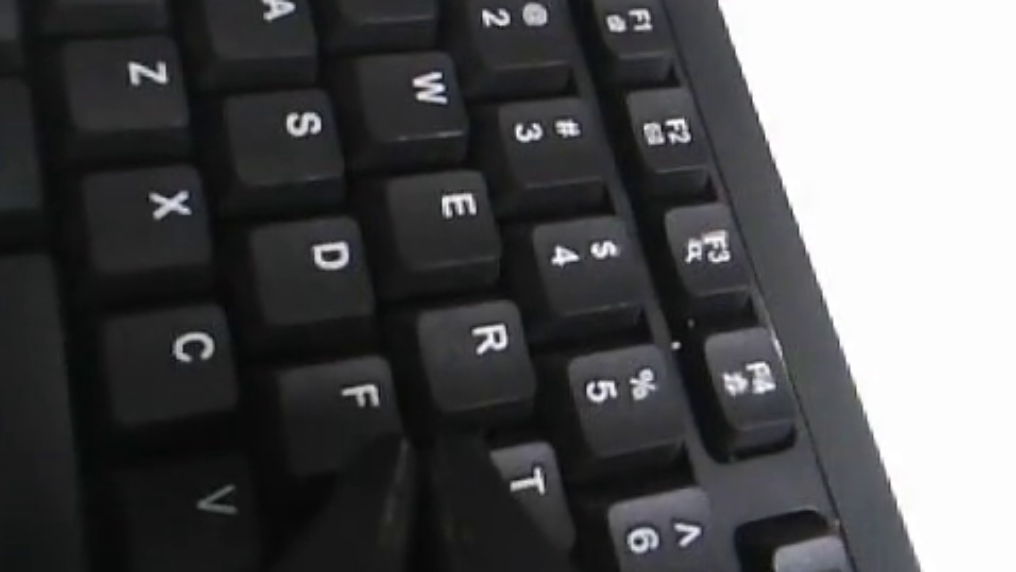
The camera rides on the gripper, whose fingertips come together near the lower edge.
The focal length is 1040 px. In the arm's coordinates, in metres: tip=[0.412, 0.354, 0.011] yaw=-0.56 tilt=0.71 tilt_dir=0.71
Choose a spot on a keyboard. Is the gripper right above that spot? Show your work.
Keyboard: pixel (188, 152)
Going straight down, the gripper lands at: (406, 570)
Error right in the image ≈ -0.029 m
Error up in the image ≈ 0.052 m
Image right, in the arm's axes = (cos(yaw), sin(yaw)) = (cos(-0.56), sin(-0.56)) = (0.847, -0.531)
Image up, in the arm's axes = (-sin(yaw), cos(yaw)) = (0.531, 0.847)
Move = error right × image right + error up × image up = -0.029 × (0.847, -0.531) + 0.052 × (0.531, 0.847) = (0.003, 0.059) m
New position = tip + move = (0.412, 0.354) + (0.003, 0.059) = (0.415, 0.413) m
Distance to move = √(0.003² + 0.059²) = 0.059 m
Lined up (within 0.02 m)? 0.059 ≥ 0.02, so no
